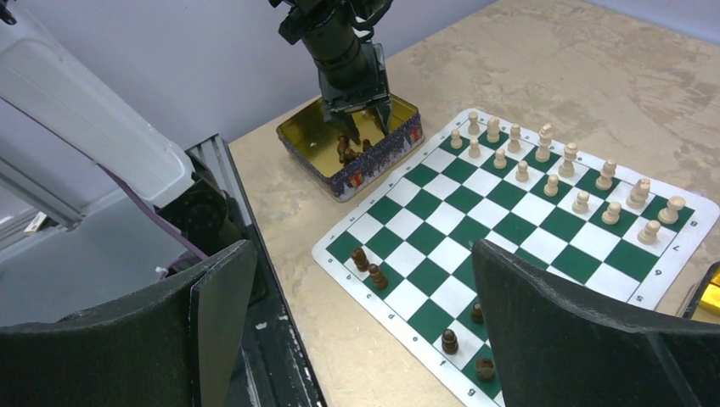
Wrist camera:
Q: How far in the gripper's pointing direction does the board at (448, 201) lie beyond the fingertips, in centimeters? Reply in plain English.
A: Along where the gripper points, the separation between its tips and the board at (448, 201) is 22.7 centimeters.
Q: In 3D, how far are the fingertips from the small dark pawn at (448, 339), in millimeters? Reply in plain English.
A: The distance separating the small dark pawn at (448, 339) from the fingertips is 236 millimeters.
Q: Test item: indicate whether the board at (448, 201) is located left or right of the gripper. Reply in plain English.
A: To bring the tool in line with the board at (448, 201), nudge it right.
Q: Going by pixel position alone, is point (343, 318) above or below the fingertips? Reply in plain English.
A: In the 2D image, point (343, 318) is below the fingertips.
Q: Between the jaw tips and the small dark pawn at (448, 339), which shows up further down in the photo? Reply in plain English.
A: The small dark pawn at (448, 339) is further down in the photo.
